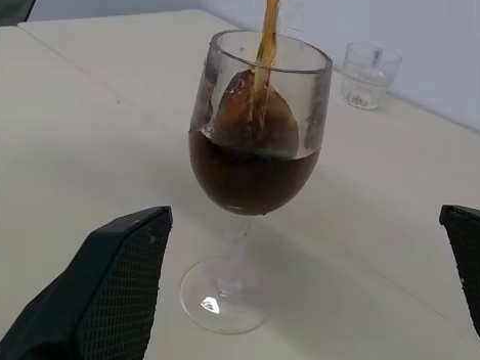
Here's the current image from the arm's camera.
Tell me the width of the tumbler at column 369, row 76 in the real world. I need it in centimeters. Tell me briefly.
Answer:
The tumbler at column 369, row 76 measures 7.2 centimeters across.
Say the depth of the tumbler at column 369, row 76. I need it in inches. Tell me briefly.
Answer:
Along the camera's viewing axis, the tumbler at column 369, row 76 is 22.9 inches out.
